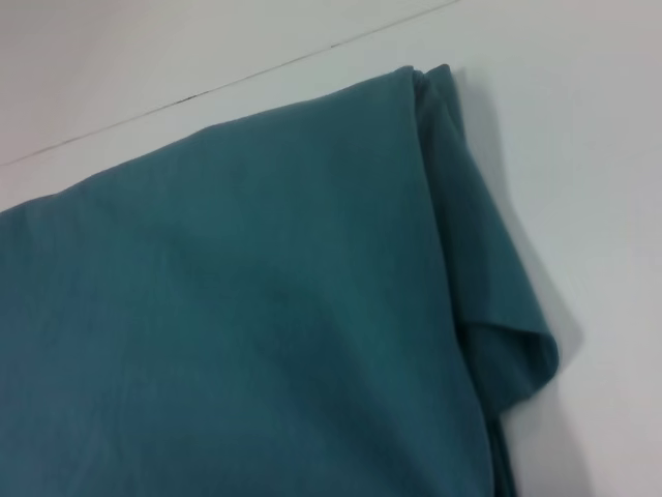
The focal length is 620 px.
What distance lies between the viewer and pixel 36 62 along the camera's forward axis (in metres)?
0.60

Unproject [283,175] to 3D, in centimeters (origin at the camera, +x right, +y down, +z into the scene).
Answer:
(-2.6, -3.6, 30.2)

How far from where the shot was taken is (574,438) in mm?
212

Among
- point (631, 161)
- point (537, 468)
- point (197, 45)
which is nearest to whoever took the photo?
point (537, 468)

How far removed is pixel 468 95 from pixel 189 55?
0.24 m

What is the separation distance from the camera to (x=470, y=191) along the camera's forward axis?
26.6 cm

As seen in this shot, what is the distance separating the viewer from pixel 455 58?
1.108 feet

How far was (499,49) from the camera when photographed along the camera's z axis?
0.33 metres

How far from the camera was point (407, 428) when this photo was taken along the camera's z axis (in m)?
0.22

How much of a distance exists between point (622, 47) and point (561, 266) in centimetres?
11.8

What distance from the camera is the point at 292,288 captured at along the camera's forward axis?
27.2 cm

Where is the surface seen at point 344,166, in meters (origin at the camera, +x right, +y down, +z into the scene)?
(0.004, -0.039, 0.285)

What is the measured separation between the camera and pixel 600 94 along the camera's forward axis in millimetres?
282

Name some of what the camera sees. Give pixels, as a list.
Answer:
- shirt (258, 312)

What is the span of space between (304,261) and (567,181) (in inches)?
4.58

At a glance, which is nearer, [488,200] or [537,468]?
[537,468]

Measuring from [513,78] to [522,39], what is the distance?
2.6 centimetres

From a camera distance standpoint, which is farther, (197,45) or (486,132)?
(197,45)
